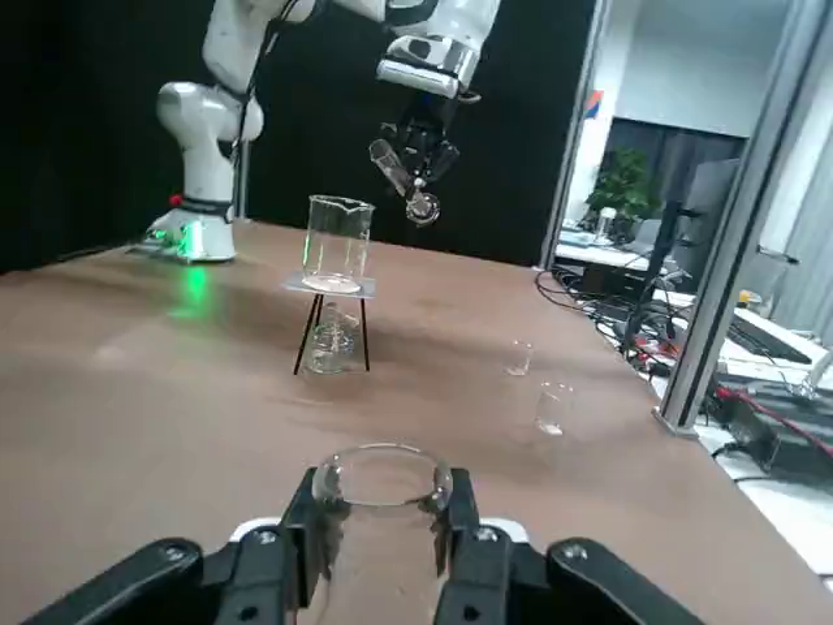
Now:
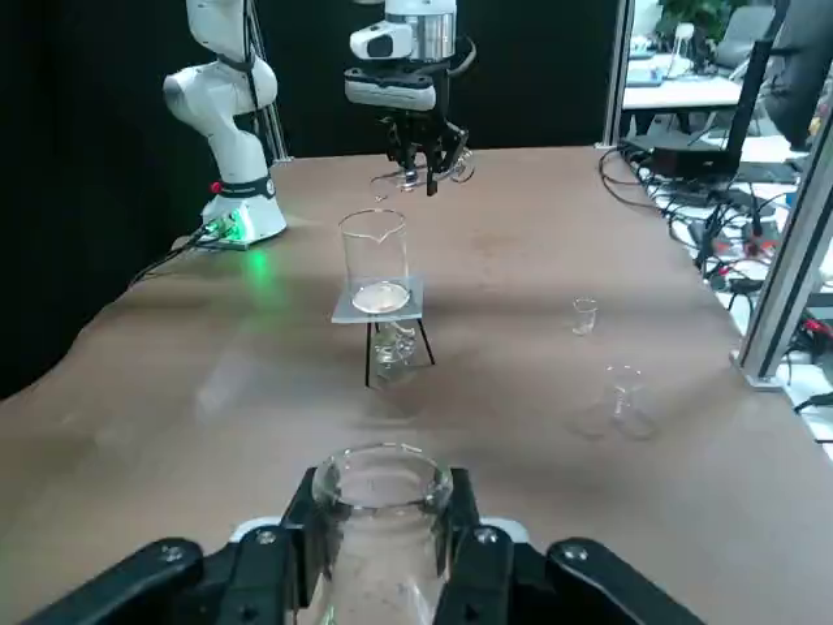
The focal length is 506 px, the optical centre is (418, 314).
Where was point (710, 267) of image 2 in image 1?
[631, 353]
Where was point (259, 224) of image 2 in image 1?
[208, 245]
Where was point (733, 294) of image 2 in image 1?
[651, 375]
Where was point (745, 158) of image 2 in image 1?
[656, 297]
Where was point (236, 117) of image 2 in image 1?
[219, 140]
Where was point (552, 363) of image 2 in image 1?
[487, 390]
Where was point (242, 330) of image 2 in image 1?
[168, 314]
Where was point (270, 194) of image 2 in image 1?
[228, 220]
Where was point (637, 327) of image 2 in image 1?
[567, 379]
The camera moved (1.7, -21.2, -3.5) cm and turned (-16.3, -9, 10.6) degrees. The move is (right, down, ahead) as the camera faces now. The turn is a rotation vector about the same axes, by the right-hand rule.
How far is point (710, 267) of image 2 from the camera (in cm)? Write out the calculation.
Match in image 1: (631, 353)
Lens distortion: small
With the camera's turn undone = (631, 353) rotated by (16.3, 9, -10.6) degrees = (731, 152)
Parallax in y = 152 − 267 = -115 px
Pixels from centre = 152 − 314 = -162 px
Depth = (focal length × move down − pixels from centre × move ahead) / parallax = (506 × (-21.2) − (-162) × (-3.5)) / (-115) = (-10727.2 − 567) / (-115) = -11294.2 / (-115) = 98.2 cm
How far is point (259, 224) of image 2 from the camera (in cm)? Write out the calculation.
Match in image 1: (208, 245)
Lens distortion: small
With the camera's turn undone = (208, 245) rotated by (16.3, 9, -10.6) degrees = (262, 132)
Parallax in y = 132 − 224 = -92 px
Pixels from centre = 132 − 314 = -182 px
Depth = (focal length × move down − pixels from centre × move ahead) / parallax = (506 × (-21.2) − (-182) × (-3.5)) / (-92) = (-10727.2 − 637) / (-92) = -11364.2 / (-92) = 123.5 cm
